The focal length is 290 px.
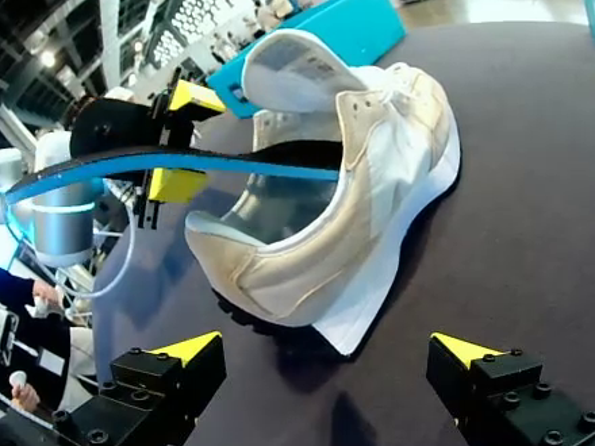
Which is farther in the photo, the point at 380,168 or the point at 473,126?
the point at 473,126

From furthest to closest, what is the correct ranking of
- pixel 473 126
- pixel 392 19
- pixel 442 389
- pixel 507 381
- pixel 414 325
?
pixel 392 19, pixel 473 126, pixel 414 325, pixel 442 389, pixel 507 381

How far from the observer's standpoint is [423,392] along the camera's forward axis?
13.0cm

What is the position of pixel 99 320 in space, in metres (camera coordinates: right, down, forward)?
(-0.466, 0.216, 0.514)

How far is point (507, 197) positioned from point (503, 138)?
74mm

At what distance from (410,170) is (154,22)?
289.28 inches

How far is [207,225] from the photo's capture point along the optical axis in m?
0.134

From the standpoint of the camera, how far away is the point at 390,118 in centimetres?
17.1

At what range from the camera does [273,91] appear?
179 mm

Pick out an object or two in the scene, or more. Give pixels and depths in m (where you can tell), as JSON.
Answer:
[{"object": "shoe", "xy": [349, 187], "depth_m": 0.146}, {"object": "insole", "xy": [215, 164]}]

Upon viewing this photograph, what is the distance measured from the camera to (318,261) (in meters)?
0.141

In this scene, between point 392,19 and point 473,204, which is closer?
point 473,204

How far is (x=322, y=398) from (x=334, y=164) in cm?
15.3

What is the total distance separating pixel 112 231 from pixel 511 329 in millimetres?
2874

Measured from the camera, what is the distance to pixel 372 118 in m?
0.160

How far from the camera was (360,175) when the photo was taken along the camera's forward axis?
0.491 feet

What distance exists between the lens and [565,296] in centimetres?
10.6

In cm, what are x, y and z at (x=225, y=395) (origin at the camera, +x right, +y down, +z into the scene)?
(-6.6, 14.7, 20.8)
